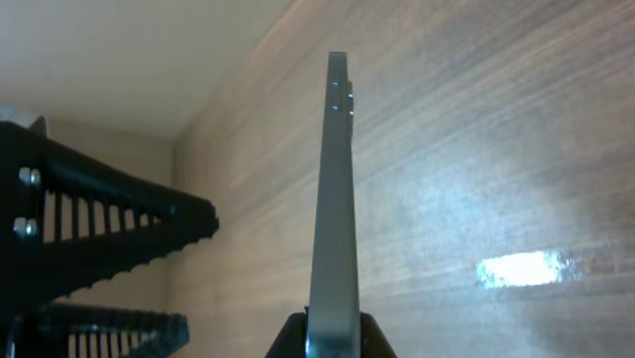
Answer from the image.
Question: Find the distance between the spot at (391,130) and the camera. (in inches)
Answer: The depth of the spot at (391,130) is 15.1 in.

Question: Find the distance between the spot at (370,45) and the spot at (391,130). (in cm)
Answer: A string stretched from the spot at (370,45) to the spot at (391,130) would measure 9.7 cm.

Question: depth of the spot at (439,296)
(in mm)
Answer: The spot at (439,296) appears at a camera distance of 316 mm.

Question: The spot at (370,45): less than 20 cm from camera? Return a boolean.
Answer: False

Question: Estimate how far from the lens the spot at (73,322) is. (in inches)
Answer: Seen from the camera, the spot at (73,322) lies at a depth of 8.6 in.

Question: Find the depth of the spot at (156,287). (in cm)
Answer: The z-distance from the camera to the spot at (156,287) is 85.2 cm.

